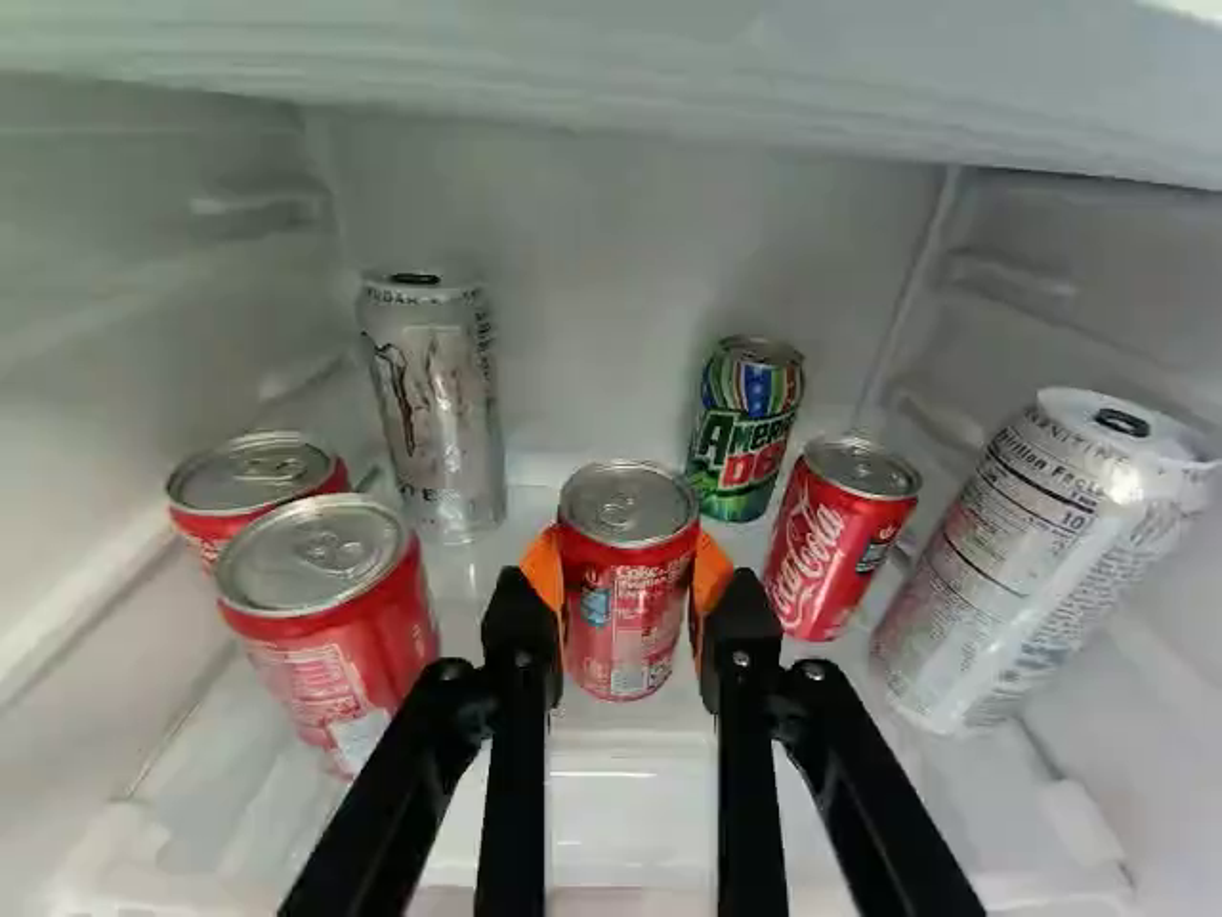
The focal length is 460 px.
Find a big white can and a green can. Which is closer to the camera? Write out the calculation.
Big white can: at (1024, 556), depth ≈ 16.1 cm
Green can: at (741, 436), depth ≈ 28.2 cm
Comparison: 16.1 < 28.2
Answer: big white can
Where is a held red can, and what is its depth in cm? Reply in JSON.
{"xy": [627, 602], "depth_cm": 15.4}
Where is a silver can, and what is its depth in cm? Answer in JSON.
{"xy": [442, 409], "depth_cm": 23.6}
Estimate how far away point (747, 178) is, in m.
0.263
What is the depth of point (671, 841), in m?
0.180
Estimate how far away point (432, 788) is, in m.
0.108
